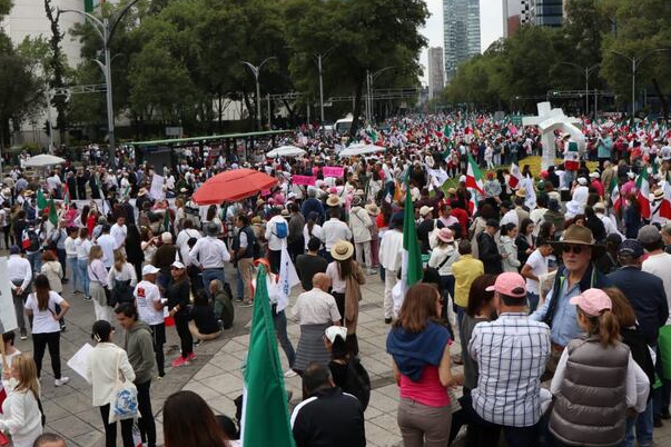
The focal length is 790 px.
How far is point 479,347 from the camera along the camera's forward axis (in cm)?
476

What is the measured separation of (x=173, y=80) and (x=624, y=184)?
47.2 m

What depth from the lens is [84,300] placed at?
14.4 m

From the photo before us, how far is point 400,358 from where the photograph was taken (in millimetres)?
4948

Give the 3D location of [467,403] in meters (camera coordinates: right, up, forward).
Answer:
(0.92, -1.25, 5.48)

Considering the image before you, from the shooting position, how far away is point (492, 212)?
1010 centimetres

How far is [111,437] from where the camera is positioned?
7074 mm

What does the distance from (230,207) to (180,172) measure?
12.8m

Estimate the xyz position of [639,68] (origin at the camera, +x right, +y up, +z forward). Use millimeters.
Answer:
(23956, 12239, 61059)

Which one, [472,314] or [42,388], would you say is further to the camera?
[42,388]

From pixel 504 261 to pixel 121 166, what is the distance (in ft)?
94.0

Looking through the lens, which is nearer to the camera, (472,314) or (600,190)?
(472,314)

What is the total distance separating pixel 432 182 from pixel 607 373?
1559 centimetres

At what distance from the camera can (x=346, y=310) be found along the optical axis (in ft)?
28.7

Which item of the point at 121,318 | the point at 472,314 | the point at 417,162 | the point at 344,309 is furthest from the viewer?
the point at 417,162

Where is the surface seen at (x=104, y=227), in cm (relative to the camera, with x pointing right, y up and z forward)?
(-404, -6, 1387)

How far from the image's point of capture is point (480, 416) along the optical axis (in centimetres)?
501

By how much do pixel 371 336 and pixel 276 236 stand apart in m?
2.62

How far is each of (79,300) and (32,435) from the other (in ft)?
26.7

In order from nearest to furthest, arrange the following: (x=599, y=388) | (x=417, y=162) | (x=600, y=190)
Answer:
(x=599, y=388) → (x=600, y=190) → (x=417, y=162)

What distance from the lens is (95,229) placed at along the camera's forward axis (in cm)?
1387

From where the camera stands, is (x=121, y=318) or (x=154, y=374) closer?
(x=121, y=318)

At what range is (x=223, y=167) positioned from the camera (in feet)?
104
